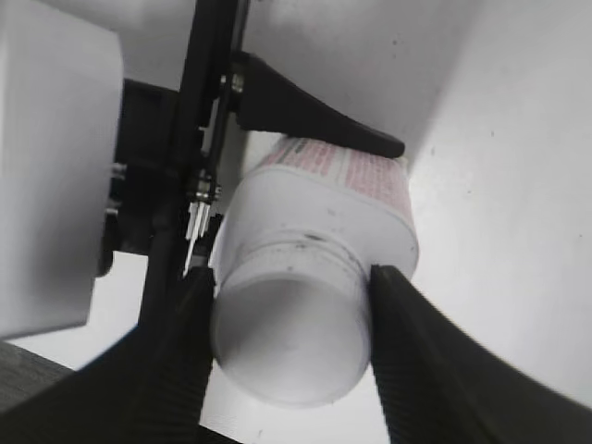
Compare the depth of the spot at (84, 387) and the spot at (276, 347); which is closer to the camera?
[A] the spot at (276, 347)
[B] the spot at (84, 387)
=> [B]
Guess how far the spot at (43, 292) is from the lens.
[A] 5 cm
[B] 19 cm
[C] 10 cm
=> [C]
Out of the spot at (244, 182) and the spot at (184, 183), which one is the farther away?
[A] the spot at (244, 182)
[B] the spot at (184, 183)
=> [B]
Order the spot at (32, 365) and the spot at (431, 277) by distance to the camera: which is closest?
[A] the spot at (431, 277)
[B] the spot at (32, 365)
=> [A]
